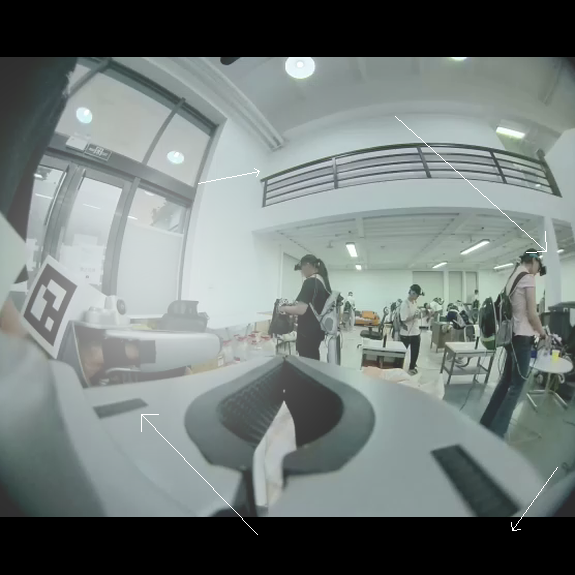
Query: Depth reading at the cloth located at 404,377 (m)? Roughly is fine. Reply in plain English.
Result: The estimated depth of the cloth located at 404,377 from the camera is 0.6 m.
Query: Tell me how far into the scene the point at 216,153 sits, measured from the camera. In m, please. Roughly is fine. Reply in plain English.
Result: The point at 216,153 is at a depth of 2.1 m.
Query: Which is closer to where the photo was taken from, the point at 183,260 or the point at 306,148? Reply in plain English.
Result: Measured from the camera, the closer of the point at 183,260 and the point at 306,148 is the point at 183,260.
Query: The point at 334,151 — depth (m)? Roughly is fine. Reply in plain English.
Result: The camera is separated from the point at 334,151 by 2.4 m.
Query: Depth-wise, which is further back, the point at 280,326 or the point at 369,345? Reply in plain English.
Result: For the point at 280,326 versus the point at 369,345, the deeper object is the point at 369,345.
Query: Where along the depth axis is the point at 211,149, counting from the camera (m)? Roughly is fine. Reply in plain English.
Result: The depth of the point at 211,149 is 2.1 m.
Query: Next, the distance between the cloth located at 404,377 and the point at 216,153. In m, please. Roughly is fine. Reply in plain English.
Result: The cloth located at 404,377 and the point at 216,153 sit about 3.7 m from each other.
